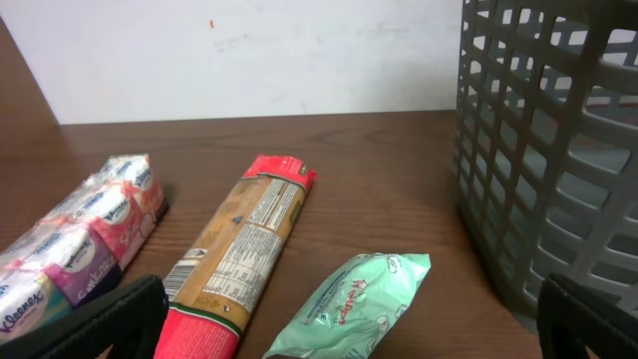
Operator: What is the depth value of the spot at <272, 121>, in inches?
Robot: Approx. 23.6in
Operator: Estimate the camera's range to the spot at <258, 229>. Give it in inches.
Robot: Approx. 12.4in
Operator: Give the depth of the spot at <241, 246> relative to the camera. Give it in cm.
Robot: Approx. 29.7cm
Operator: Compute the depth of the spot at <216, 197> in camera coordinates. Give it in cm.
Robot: Approx. 41.5cm
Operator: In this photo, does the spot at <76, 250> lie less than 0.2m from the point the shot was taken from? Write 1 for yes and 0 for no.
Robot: 0
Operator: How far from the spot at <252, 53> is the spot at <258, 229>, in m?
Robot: Approx. 0.363m
